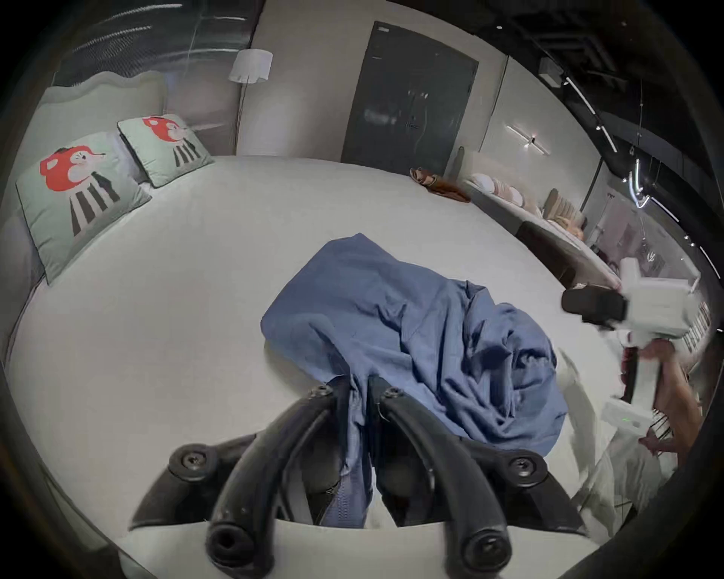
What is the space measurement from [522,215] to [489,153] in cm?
157.7

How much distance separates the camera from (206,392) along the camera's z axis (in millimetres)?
144

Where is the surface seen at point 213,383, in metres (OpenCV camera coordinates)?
(-0.136, 0.086, 0.153)

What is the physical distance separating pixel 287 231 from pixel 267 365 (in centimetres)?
26.8

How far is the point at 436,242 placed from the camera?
1.583 ft

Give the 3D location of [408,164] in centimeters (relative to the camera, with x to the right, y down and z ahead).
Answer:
(62.7, -169.1, 255.2)

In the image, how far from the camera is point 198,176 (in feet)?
1.927

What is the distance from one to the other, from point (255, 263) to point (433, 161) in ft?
10.024

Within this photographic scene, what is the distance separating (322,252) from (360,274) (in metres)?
0.078

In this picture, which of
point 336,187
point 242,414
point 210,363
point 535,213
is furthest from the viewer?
point 535,213

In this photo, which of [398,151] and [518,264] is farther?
[398,151]

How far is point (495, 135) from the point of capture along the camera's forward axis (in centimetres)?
220.8

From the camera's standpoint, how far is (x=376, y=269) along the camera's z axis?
1.031ft

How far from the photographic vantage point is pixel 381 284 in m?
0.292

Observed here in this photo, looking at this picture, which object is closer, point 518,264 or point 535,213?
point 518,264

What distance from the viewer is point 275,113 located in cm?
182.1

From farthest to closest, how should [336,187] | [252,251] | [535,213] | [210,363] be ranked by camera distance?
[535,213]
[336,187]
[252,251]
[210,363]

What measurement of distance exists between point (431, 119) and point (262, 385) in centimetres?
316.5

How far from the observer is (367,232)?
43.3 centimetres

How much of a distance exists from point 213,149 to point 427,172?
2.053 metres

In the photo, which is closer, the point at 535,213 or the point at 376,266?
the point at 376,266

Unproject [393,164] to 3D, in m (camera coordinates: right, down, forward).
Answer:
(0.416, -1.664, 2.534)

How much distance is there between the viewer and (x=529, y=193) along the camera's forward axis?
8.691 feet
